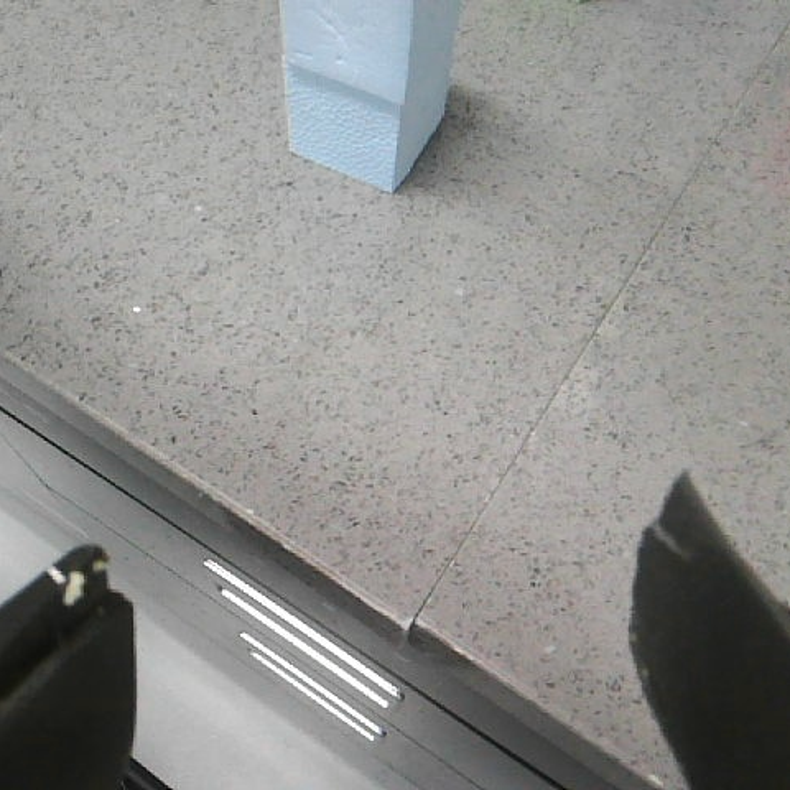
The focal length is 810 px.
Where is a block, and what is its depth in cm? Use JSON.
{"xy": [367, 65], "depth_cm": 34.2}
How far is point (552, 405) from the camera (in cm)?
34.8
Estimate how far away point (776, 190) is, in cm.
41.1
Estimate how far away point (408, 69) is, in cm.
33.7
